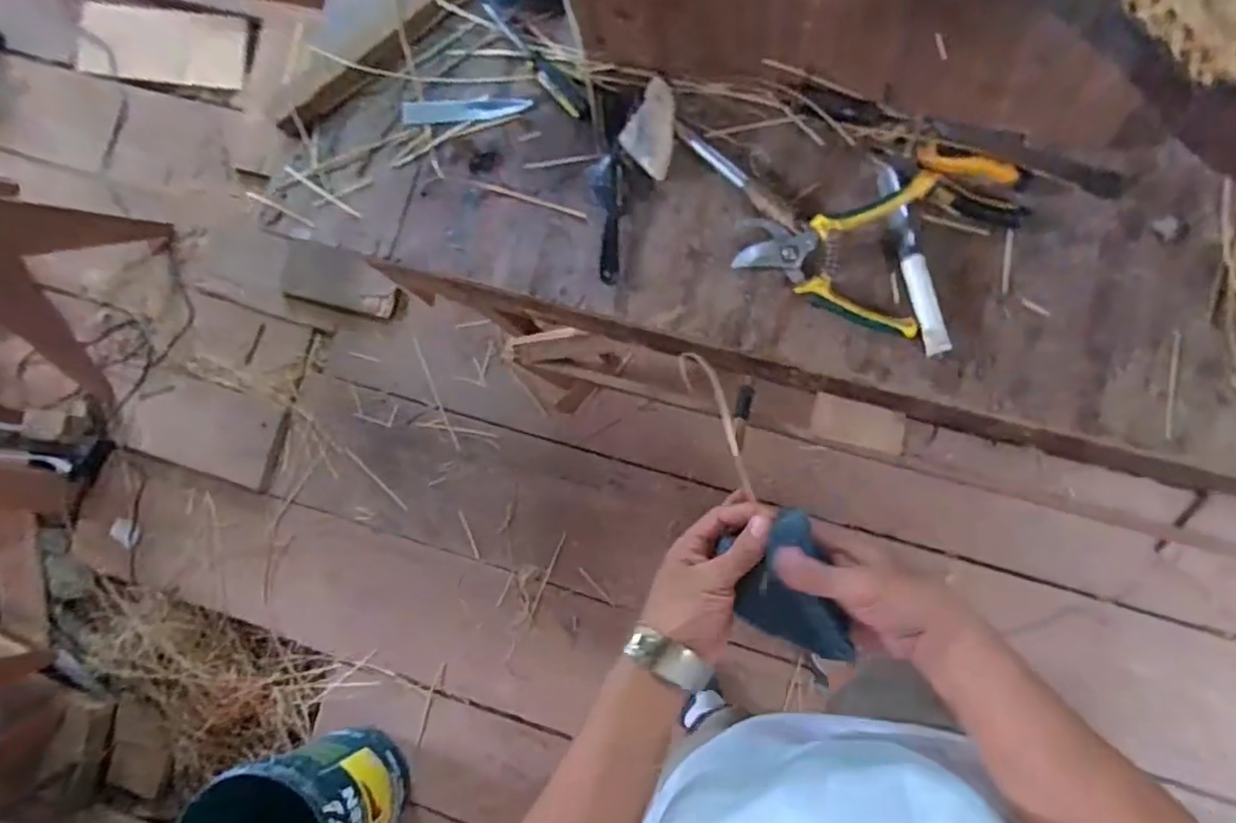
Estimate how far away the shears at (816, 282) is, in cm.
60.7
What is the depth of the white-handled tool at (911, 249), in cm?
60.2
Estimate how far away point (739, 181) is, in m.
0.620
